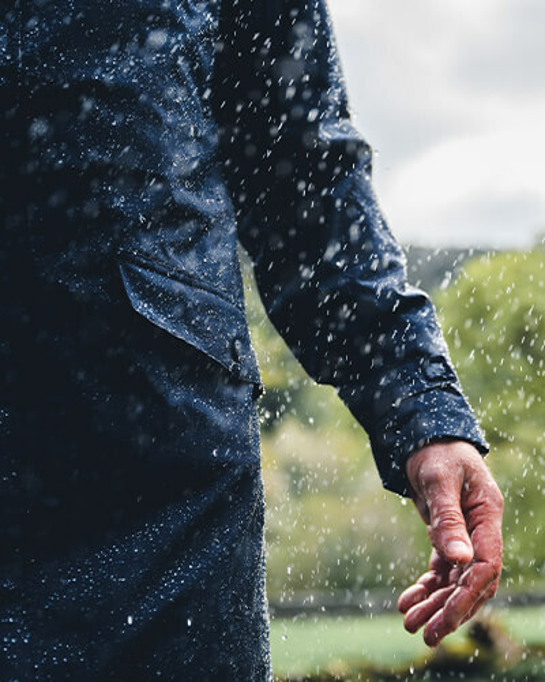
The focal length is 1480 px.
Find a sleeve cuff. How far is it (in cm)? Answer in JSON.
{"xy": [413, 423], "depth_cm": 140.3}
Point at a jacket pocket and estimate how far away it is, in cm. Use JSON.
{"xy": [192, 315], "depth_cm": 125.0}
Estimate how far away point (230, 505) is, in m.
1.257
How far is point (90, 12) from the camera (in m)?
1.250
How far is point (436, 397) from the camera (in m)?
1.422
